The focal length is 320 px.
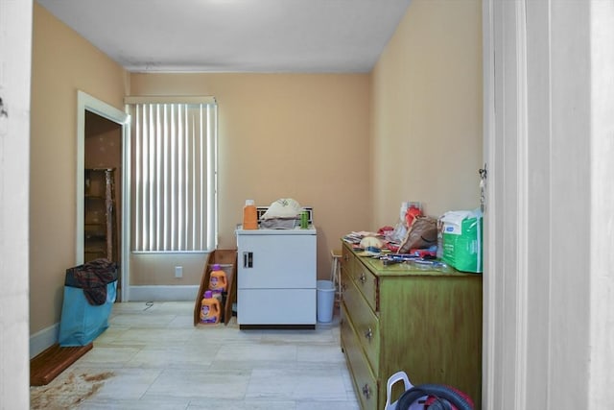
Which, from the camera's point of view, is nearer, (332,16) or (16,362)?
(16,362)

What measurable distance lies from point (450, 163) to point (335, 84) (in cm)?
232

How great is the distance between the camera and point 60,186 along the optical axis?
2.64m

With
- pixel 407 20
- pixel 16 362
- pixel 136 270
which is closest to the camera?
pixel 16 362

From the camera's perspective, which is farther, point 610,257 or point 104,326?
point 104,326

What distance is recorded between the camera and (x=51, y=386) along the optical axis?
2.00 meters

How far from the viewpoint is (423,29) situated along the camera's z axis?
205 cm

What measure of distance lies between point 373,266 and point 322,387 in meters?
1.07

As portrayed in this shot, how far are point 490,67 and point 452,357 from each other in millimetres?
1014

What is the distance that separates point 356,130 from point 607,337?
333 centimetres

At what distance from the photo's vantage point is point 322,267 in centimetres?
369

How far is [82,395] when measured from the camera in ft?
6.24

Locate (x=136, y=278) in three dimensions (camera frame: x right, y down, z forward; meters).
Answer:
(-1.93, 0.84, 3.61)

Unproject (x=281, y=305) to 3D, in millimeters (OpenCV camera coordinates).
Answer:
(-222, 881, 2779)

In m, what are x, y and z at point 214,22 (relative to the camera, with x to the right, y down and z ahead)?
(-0.77, -1.51, 2.63)

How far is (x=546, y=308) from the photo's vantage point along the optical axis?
0.61 meters

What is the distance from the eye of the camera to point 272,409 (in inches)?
69.0

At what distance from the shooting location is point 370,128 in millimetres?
3607

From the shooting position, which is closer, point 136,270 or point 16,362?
point 16,362

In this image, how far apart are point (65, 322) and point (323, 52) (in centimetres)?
325

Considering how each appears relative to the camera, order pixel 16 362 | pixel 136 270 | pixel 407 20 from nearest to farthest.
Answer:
pixel 16 362, pixel 407 20, pixel 136 270

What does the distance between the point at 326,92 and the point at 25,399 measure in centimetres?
357

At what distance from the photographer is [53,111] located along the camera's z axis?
2537 millimetres
